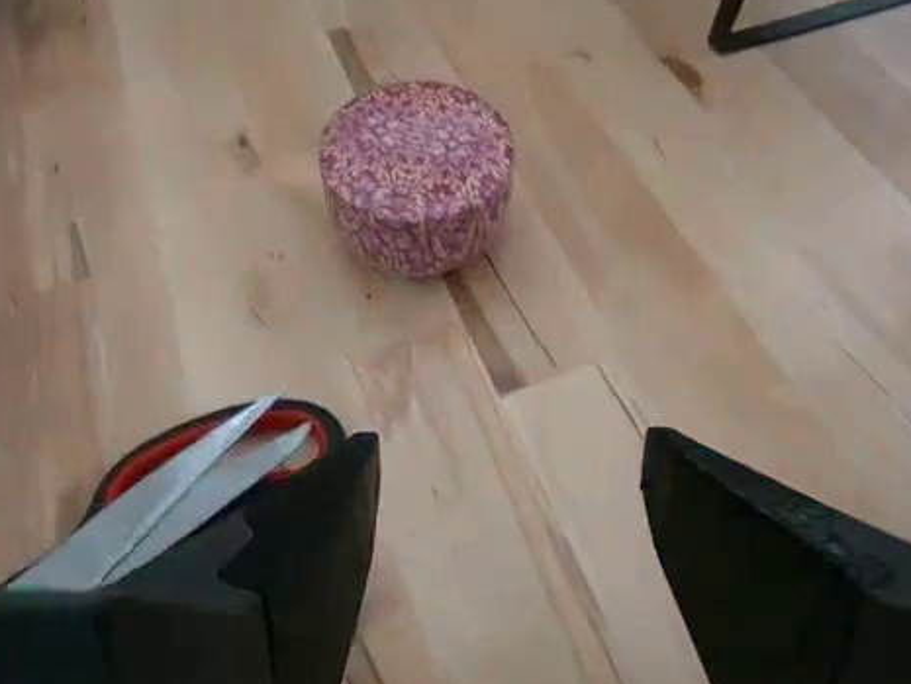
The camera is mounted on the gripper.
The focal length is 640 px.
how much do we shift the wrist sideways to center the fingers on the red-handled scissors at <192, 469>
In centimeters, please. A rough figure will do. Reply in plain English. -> The horizontal offset in the image from the tool tip to the red-handled scissors at <192, 469> is 8 centimeters left.
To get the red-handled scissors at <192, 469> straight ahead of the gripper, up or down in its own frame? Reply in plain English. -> To aim directly at the red-handled scissors at <192, 469>, the end effector must shift, in its own frame, down.
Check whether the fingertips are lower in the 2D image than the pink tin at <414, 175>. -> Yes.
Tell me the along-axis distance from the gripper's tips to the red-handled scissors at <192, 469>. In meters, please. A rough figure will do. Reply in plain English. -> The red-handled scissors at <192, 469> lies ahead of the gripper tips, along the gripper axis, by 0.05 meters.
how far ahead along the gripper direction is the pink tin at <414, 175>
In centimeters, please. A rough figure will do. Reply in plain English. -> Along the gripper's pointing direction, the pink tin at <414, 175> lies ahead of the fingertips by 10 centimeters.
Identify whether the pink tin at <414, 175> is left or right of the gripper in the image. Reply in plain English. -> The side of the gripper that the pink tin at <414, 175> is on is the left.
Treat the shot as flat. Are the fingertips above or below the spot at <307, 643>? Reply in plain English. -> The fingertips appear above the spot at <307, 643> in the shot.
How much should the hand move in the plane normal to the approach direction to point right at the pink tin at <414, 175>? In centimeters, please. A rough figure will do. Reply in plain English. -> Aligning the claw with the pink tin at <414, 175> in gripper coordinates takes 2 centimeters left and 4 centimeters up.
